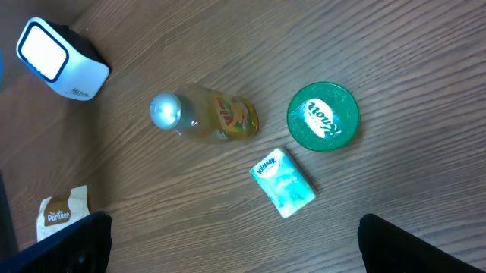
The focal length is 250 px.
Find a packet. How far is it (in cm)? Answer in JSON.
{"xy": [279, 177], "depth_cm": 29.9}
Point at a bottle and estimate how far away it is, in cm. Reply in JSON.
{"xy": [211, 117], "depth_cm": 23.0}
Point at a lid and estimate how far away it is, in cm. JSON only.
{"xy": [323, 111], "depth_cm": 22.3}
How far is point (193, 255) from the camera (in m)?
0.385
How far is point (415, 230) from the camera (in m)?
0.266
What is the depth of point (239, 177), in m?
0.351
